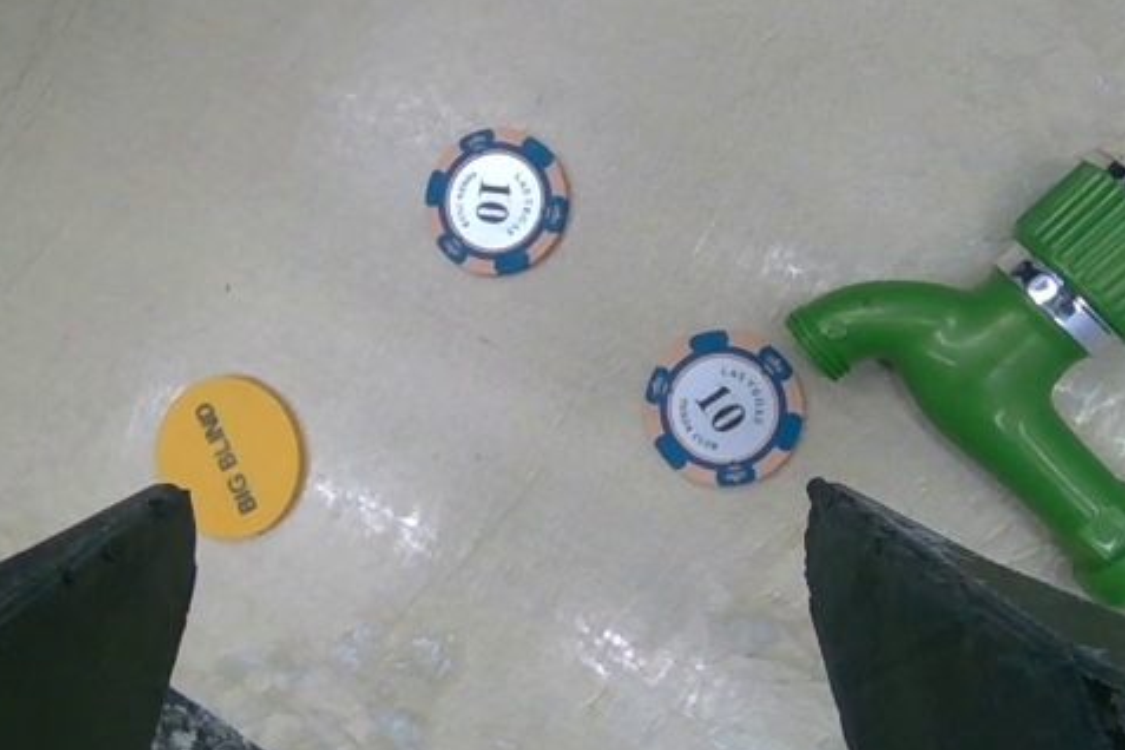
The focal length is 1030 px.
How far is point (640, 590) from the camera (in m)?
0.27
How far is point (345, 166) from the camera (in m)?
0.29
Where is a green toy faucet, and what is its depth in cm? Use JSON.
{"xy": [1109, 262], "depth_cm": 21.0}
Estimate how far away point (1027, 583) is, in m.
0.10
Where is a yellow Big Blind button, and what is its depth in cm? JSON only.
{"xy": [227, 439], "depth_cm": 30.0}
